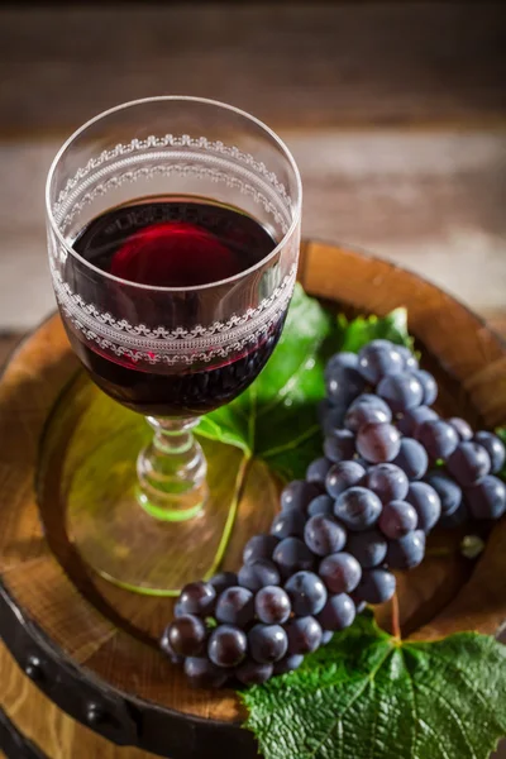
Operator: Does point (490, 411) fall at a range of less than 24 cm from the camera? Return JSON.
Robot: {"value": false}
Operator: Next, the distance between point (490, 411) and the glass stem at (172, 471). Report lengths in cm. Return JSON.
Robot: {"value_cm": 10.8}
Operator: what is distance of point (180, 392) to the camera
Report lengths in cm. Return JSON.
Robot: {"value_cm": 43.9}
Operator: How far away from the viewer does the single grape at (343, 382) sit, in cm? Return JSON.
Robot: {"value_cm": 50.1}
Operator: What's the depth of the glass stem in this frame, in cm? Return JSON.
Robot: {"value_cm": 51.0}
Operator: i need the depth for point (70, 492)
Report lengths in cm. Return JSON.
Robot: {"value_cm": 51.3}
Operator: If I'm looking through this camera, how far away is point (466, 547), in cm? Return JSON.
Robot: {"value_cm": 50.1}
